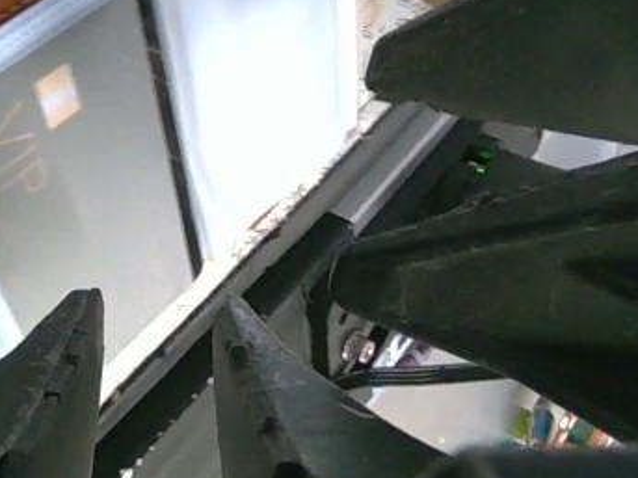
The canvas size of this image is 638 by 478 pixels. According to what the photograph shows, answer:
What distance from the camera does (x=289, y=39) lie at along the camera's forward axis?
213 millimetres

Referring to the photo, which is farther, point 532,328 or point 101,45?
point 101,45

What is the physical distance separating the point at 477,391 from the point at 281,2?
435mm

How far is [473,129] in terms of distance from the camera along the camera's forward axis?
35.5 centimetres

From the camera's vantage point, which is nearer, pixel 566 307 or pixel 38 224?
pixel 566 307

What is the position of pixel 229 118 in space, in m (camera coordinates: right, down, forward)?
(-0.023, -0.031, 0.203)

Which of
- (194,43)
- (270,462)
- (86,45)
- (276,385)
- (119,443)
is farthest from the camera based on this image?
(119,443)

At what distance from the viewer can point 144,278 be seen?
0.654ft

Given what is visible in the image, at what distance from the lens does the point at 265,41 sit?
0.203 metres

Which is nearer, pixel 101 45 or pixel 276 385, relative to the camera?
pixel 276 385

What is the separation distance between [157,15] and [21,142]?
0.131 feet

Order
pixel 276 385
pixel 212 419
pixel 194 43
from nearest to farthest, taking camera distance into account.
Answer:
1. pixel 276 385
2. pixel 194 43
3. pixel 212 419

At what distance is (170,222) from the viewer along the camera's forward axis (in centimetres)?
19.9

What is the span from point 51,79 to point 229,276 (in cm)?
10.7

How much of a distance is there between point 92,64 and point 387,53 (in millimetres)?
60

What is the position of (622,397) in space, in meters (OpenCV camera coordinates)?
(0.042, 0.022, 0.125)

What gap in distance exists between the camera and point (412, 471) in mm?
73

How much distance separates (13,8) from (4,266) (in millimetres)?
52

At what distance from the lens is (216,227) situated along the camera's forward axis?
220mm

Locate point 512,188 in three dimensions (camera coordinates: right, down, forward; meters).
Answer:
(0.076, -0.021, 0.344)

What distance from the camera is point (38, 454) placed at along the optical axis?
2.97 inches

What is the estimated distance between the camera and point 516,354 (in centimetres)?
12.6

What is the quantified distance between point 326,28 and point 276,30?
25 millimetres
